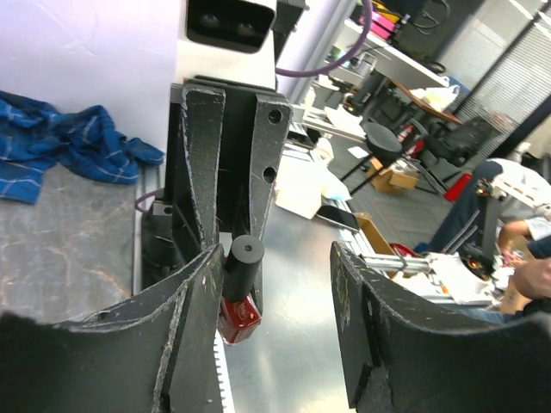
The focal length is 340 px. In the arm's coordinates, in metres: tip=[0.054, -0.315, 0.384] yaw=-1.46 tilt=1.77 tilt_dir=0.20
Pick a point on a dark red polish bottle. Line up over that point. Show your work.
Dark red polish bottle: at (239, 317)
Going straight down, the gripper lands at: (249, 292)
Gap right in the image ≈ -0.002 m
Gap up in the image ≈ -0.013 m
Image right, in the arm's axes = (cos(yaw), sin(yaw)) = (cos(-1.46), sin(-1.46)) = (0.111, -0.994)
Image up, in the arm's axes = (-sin(yaw), cos(yaw)) = (0.994, 0.111)
Move = gap right × image right + gap up × image up = -0.002 × (0.111, -0.994) + (-0.013) × (0.994, 0.111) = (-0.013, 0.001) m
New position = tip + move = (0.054, -0.315) + (-0.013, 0.001) = (0.041, -0.314) m
Length of the move = √((-0.013)² + 0.001²) = 0.013 m
Lined up before the move (within 0.02 m)? 0.013 < 0.02, so yes
